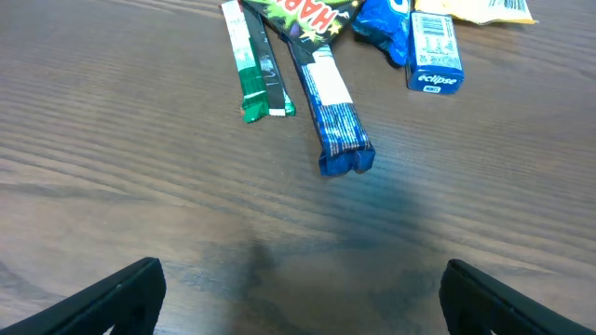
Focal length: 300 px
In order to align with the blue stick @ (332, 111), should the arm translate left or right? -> Right
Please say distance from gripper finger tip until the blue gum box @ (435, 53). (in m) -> 0.216 m
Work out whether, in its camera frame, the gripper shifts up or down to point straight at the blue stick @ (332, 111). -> Up
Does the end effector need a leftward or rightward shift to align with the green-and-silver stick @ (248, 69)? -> Left
